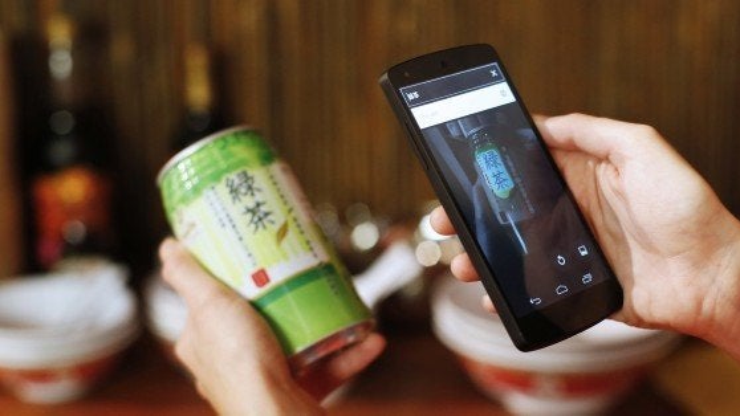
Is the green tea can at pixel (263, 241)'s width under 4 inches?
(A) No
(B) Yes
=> (B) Yes
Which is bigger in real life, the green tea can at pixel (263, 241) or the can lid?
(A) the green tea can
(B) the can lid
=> (A) the green tea can
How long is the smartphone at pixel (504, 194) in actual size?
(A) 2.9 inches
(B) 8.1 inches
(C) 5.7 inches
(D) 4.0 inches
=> (C) 5.7 inches
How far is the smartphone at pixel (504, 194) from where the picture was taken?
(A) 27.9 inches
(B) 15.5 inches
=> (A) 27.9 inches
